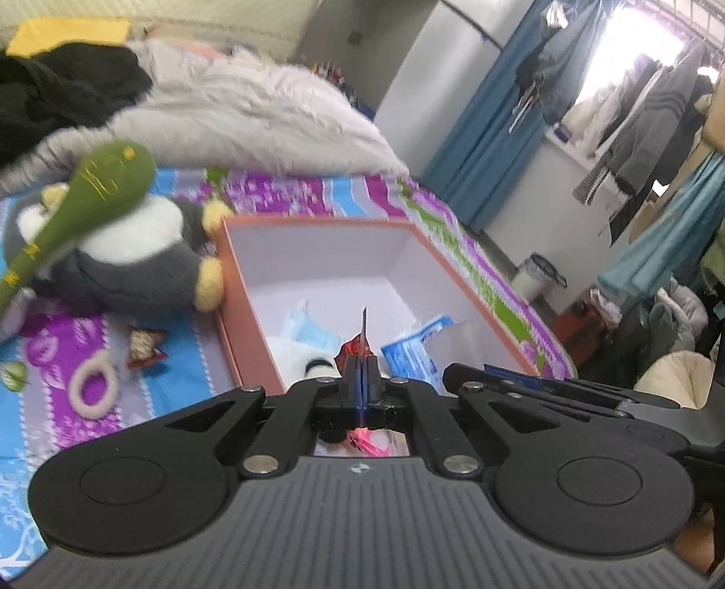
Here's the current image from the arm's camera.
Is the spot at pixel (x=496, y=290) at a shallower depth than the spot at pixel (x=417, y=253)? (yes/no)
no
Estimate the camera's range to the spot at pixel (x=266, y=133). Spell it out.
twenty-five inches
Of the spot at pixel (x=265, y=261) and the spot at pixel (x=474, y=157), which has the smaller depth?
the spot at pixel (x=265, y=261)
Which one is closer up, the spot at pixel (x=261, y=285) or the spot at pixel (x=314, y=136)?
the spot at pixel (x=261, y=285)
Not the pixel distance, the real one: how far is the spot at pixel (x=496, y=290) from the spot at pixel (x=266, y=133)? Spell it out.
twenty-four inches
